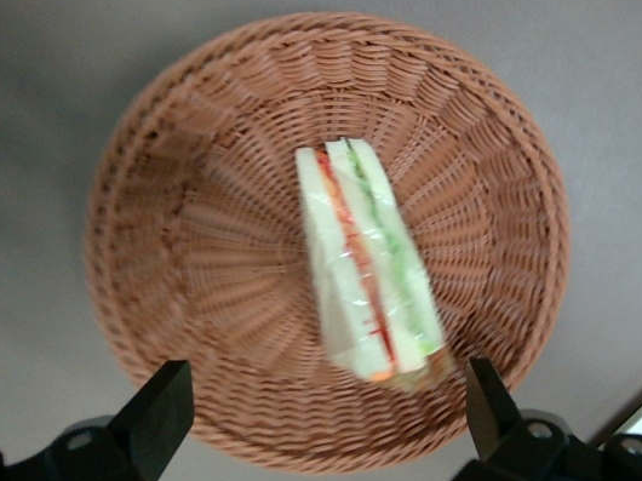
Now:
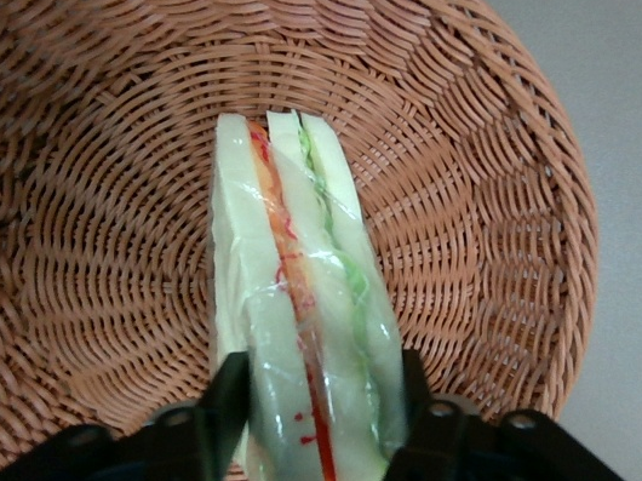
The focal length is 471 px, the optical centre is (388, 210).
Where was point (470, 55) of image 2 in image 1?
[456, 83]
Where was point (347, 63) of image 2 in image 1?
[374, 97]
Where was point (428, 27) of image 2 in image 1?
[426, 70]
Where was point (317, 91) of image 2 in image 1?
[358, 120]
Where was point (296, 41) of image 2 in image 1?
[338, 89]
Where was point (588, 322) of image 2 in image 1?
[567, 245]
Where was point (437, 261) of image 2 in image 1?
[459, 221]
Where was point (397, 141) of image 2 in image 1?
[418, 143]
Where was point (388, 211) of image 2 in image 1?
[419, 193]
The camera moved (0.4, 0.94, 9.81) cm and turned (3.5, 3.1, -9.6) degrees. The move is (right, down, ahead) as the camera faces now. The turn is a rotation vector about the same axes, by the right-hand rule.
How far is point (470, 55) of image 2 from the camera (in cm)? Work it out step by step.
In image 1: (456, 83)
Lens distortion: small
Without the rotation = (456, 83) rotated by (-3.5, -3.1, 9.6) degrees = (447, 125)
Parallax in y = 125 - 55 = 70 px
Pixels from centre = 125 - 210 = -85 px
Depth = (focal length × move down - pixels from centre × move ahead) / parallax = (471 × 0.94 - (-85) × 9.81) / 70 = (442.74 - (-833.85)) / 70 = 1276.59 / 70 = 18.2 cm
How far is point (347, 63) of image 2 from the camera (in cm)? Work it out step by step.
In image 1: (374, 97)
Lens distortion: small
Without the rotation = (374, 97) rotated by (-3.5, -3.1, 9.6) degrees = (365, 124)
Parallax in y = 124 - 63 = 61 px
Pixels from centre = 124 - 210 = -86 px
Depth = (focal length × move down - pixels from centre × move ahead) / parallax = (471 × 0.94 - (-86) × 9.81) / 61 = (442.74 - (-843.66)) / 61 = 1286.4 / 61 = 21.1 cm
